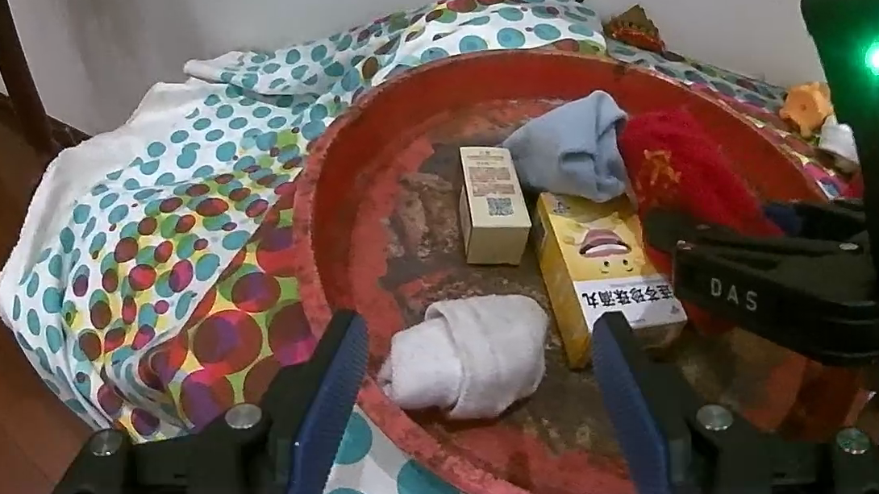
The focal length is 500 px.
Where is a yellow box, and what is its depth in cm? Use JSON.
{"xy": [596, 267], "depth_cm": 22.0}
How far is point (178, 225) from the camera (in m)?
0.356
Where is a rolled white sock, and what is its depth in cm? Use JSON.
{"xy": [467, 364], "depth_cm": 17.2}
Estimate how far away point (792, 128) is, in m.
0.417
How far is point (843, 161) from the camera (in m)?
0.362
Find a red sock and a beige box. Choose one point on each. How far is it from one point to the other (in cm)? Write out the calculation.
Red sock: pixel (689, 163), depth ≈ 20.8 cm
Beige box: pixel (493, 205), depth ≈ 24.4 cm
Gap in the image plane ≈ 8.9 cm
Depth gap = 24.4 - 20.8 = 3.6 cm
Straight-line distance = √(gap in the image plane² + depth gap²) = √(8.9² + 3.6²) = 9.6 cm
